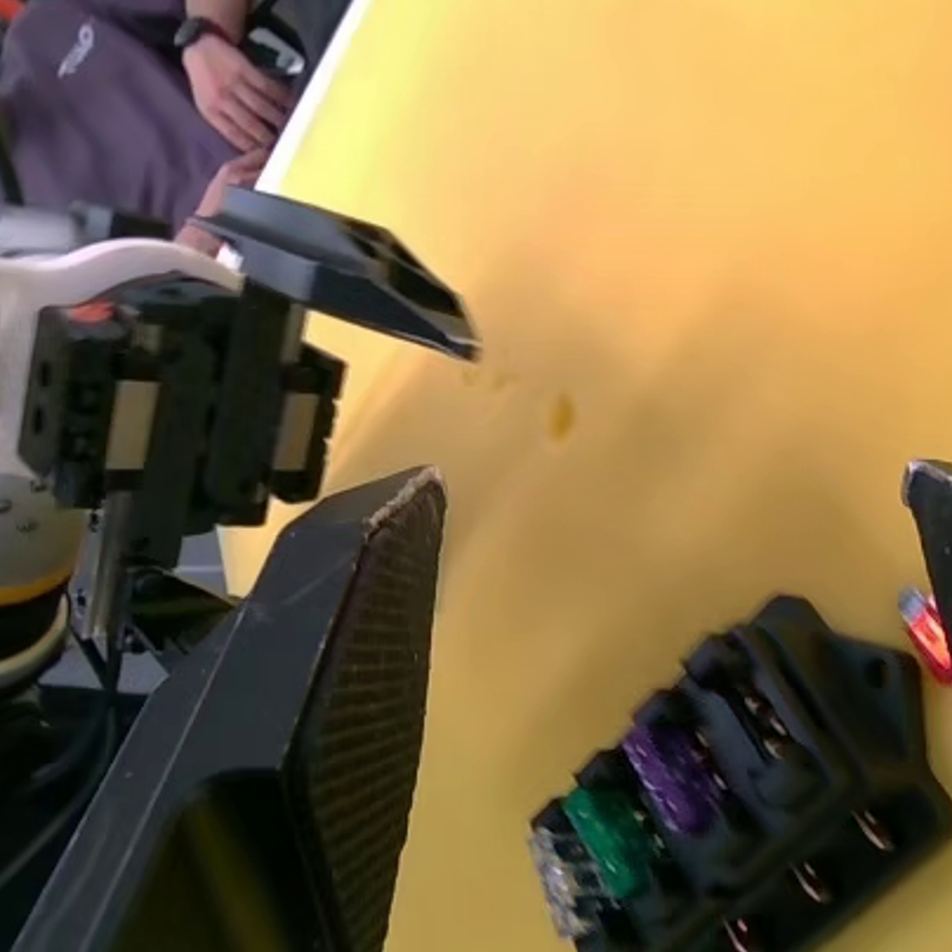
Question: If someone looked at this image through the back of the sheet, on which side of the purple fuse near (660,752) would they see the red fuse near (917,630), left or right? Answer in JSON.
Answer: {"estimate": "left"}

Question: If the robot finishes with the green fuse near (604,818) and moves on to the red fuse near (917,630), is its sideways motion in the image to the right or left? Answer in JSON.
Answer: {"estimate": "right"}

